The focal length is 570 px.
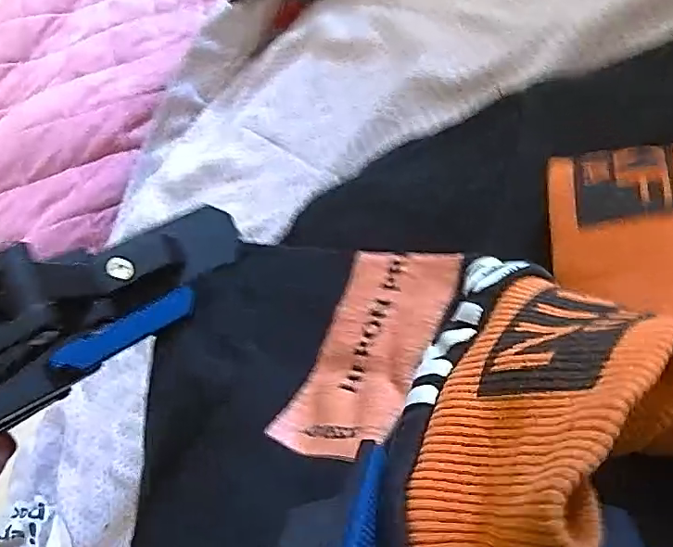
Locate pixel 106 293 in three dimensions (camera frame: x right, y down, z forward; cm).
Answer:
(-5.6, 0.4, 12.9)

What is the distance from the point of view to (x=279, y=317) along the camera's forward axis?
19.2cm

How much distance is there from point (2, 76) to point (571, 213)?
49.5 centimetres

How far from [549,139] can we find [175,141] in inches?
12.10

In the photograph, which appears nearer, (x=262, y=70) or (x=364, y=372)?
(x=364, y=372)

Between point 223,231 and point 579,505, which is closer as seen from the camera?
point 579,505

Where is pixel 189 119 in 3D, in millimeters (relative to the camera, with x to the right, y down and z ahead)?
(-116, -117, 416)

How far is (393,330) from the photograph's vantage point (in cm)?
16.8

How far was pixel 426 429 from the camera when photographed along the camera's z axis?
10.8 centimetres

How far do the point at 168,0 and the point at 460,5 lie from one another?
0.312 m

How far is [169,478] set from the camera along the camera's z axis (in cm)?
17.5

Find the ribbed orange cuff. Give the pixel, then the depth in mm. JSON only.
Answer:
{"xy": [530, 432], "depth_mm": 91}

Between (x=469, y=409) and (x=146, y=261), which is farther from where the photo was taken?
(x=146, y=261)

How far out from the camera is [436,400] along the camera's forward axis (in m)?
0.114

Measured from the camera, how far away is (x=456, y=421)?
105 millimetres

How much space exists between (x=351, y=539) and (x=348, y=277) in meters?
0.110

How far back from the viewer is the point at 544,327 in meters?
0.110

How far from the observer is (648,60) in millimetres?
177
